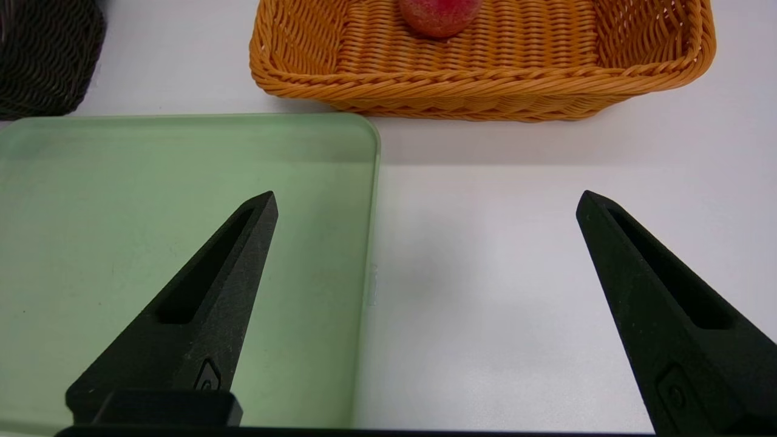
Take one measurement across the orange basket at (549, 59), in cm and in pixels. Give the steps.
Real size ≈ 28.9 cm
Edge pixels: (250, 60), (711, 60)
Size in the image = 711 - 250 = 461 px
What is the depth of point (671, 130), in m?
0.313
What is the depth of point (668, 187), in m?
0.297
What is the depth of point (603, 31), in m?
0.325
